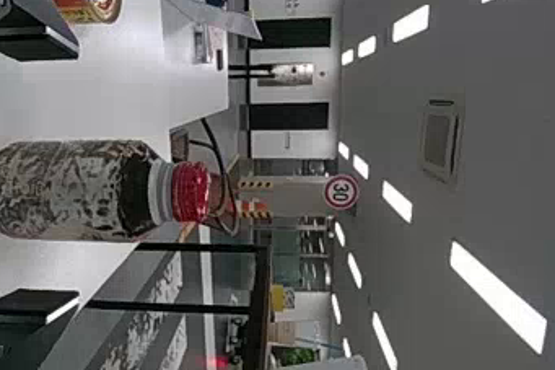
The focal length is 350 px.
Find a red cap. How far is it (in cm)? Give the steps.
Position in the image: (191, 191)
Edges: (188, 220), (192, 161)
Apparent size = √((192 − 188)² + (220 − 161)²) = 59 px
Physical size ≈ 3.7 cm
Depth = focal length × physical size ÷ apparent size = 350 × 3.7 ÷ 59 = 21.9 cm
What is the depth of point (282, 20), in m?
7.60
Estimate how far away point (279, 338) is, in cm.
127.1
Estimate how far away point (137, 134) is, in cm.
45.4
